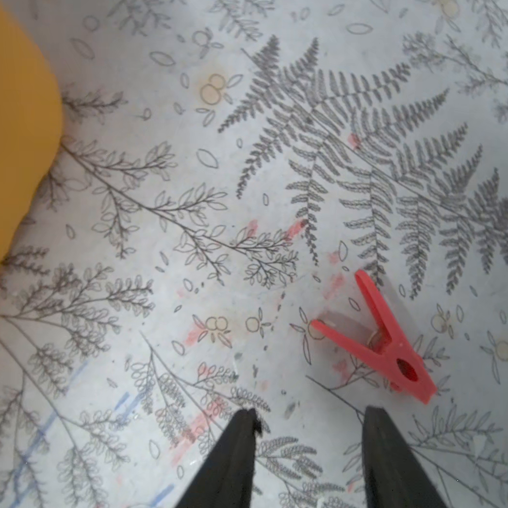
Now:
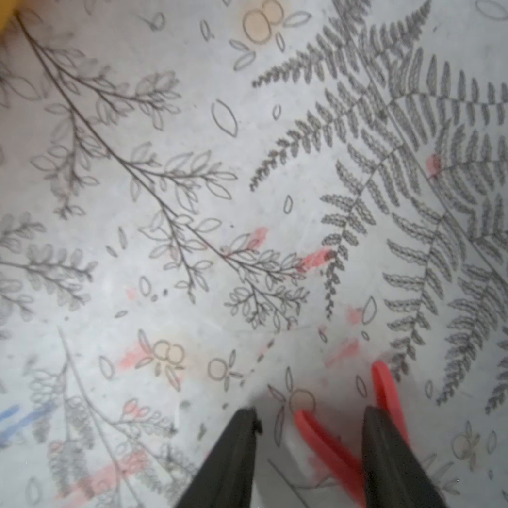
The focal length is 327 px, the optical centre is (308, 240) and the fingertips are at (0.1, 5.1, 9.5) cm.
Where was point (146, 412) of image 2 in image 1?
[214, 369]
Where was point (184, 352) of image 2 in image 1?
[227, 320]
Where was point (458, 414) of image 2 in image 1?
[429, 301]
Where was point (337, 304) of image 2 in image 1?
[320, 254]
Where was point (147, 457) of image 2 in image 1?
[223, 400]
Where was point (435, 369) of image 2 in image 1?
[402, 276]
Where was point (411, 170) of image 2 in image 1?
[340, 148]
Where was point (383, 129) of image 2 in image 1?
[312, 129]
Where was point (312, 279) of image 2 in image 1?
[297, 242]
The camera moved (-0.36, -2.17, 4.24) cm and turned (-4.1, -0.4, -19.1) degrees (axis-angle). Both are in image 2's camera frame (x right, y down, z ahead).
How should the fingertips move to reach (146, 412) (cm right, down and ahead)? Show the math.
Match in image 1: (214, 369)
Lens distortion: small
Without the rotation = (214, 369) rotated by (4.1, 0.4, 19.1) degrees = (186, 307)
Shift in y = 307 − 412 = -105 px
Pixels from centre = 307 − 240 = 67 px
Depth = (focal length × move down − pixels from centre × move ahead) ÷ shift = (327 × (-2.17) − 67 × 4.24) ÷ (-105) = (-709.59 − 284.08) ÷ (-105) = -993.67 ÷ (-105) = 9.5 cm
Right of the camera ≈ -4.7 cm
Down from the camera ≈ 4.6 cm
From the fingertips = (right, down, depth) − fingertips = (-4.7, 4.6, 9.5) − (0.1, 5.1, 9.5) = (-4.8, -0.5, 0.0) cm
Would the fingertips close on that exact spot? maybe
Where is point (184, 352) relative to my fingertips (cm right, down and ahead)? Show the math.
Match in image 1: (227, 320)
Lens distortion: small
Without the rotation = (227, 320) rotated by (4.1, 0.4, 19.1) degrees = (213, 266)
Shift in y = 266 − 352 = -86 px
Pixels from centre = 266 − 240 = 26 px
Depth = (focal length × move down − pixels from centre × move ahead) ÷ shift = (327 × (-2.17) − 26 × 4.24) ÷ (-86) = (-709.59 − 110.24) ÷ (-86) = -819.83 ÷ (-86) = 9.5 cm
Right of the camera ≈ -3.6 cm
Down from the camera ≈ 3.1 cm
From the fingertips = (right, down, depth) − fingertips = (-3.6, 3.1, 9.5) − (0.1, 5.1, 9.5) = (-3.7, -2.0, 0.0) cm
Would the fingertips close on that exact spot? maybe
